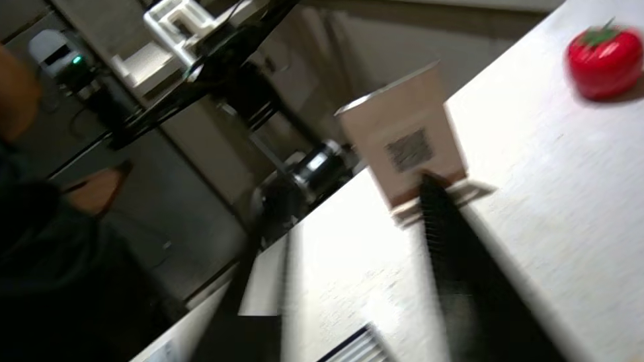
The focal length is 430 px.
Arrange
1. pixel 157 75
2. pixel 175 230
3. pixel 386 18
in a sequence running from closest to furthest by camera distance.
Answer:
pixel 386 18, pixel 157 75, pixel 175 230

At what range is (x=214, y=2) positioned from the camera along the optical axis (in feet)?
6.09

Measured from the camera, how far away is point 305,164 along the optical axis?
130.3 centimetres

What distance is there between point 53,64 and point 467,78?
0.94 m

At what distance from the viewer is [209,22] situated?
128.6 cm

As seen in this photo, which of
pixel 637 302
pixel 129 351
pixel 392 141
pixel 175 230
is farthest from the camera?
pixel 175 230

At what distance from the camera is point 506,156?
502 mm

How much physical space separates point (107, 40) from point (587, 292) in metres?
1.99

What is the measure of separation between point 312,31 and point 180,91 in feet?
2.08

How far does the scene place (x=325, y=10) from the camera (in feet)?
4.78

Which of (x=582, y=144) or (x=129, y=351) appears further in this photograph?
(x=129, y=351)

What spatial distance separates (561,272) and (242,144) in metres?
1.54

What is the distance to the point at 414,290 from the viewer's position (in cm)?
43.0

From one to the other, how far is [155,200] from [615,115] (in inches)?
60.59

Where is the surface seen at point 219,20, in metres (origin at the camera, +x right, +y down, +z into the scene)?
(-0.304, -0.475, 1.309)

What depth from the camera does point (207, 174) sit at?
177.0 centimetres

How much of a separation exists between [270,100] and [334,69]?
486mm

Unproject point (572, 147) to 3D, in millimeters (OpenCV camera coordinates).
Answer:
(272, -36, 469)

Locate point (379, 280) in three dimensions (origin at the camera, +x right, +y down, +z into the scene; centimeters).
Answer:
(6.1, 10.7, 45.8)

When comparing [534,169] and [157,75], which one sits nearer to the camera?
[534,169]

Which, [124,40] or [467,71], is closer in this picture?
[467,71]

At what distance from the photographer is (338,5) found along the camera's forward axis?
1369 millimetres

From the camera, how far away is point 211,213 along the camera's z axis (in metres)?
1.80
